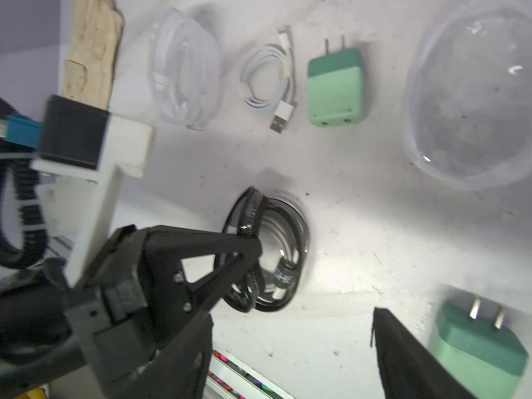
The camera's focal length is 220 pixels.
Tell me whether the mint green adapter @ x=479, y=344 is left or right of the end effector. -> Right.
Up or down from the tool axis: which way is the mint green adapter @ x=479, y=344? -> Down.
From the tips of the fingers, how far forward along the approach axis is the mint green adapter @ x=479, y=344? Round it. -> Roughly 2 cm.
